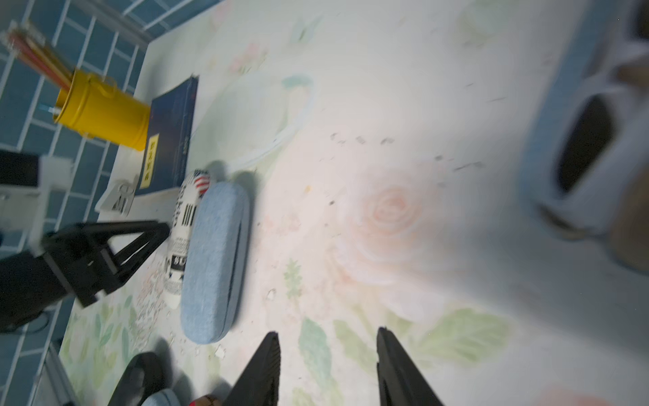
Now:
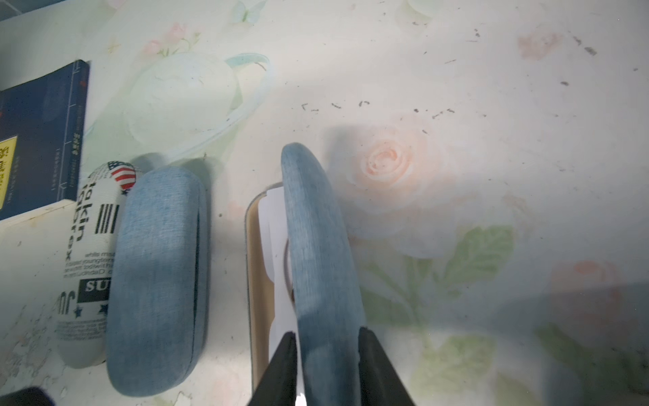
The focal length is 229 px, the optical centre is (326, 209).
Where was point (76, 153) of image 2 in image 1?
[185, 153]
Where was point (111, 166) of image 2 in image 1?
[195, 175]
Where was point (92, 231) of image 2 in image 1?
[180, 222]
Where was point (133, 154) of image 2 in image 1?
[214, 159]
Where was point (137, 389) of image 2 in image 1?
[192, 337]
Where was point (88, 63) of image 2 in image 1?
[197, 78]
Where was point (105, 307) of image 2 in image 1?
[182, 277]
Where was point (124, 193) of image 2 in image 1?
[200, 197]
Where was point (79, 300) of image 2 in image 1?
[171, 268]
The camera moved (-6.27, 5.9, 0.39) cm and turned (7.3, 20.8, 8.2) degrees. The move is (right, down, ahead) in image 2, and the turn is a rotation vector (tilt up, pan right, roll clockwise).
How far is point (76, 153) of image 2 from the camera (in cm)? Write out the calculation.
In image 1: (185, 153)
Lens distortion: small
With the camera's turn undone = (185, 153) rotated by (-7.3, -20.8, -8.2) degrees = (26, 203)
Disparity in x = 26 − 76 = -50 px
Pixels from centre = 26 − 326 = -300 px
Depth = (focal length × move right − pixels from centre × move ahead) ÷ disparity = (229 × (-6.27) − (-300) × 0.39) ÷ (-50) = (-1435.83 − (-117)) ÷ (-50) = -1318.83 ÷ (-50) = 26.4 cm
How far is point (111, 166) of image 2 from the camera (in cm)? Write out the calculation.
In image 1: (195, 175)
Lens distortion: small
With the camera's turn undone = (195, 175) rotated by (-7.3, -20.8, -8.2) degrees = (46, 231)
Disparity in x = 46 − 111 = -65 px
Pixels from centre = 46 − 326 = -280 px
Depth = (focal length × move right − pixels from centre × move ahead) ÷ disparity = (229 × (-6.27) − (-280) × 0.39) ÷ (-65) = (-1435.83 − (-109.2)) ÷ (-65) = -1326.63 ÷ (-65) = 20.4 cm
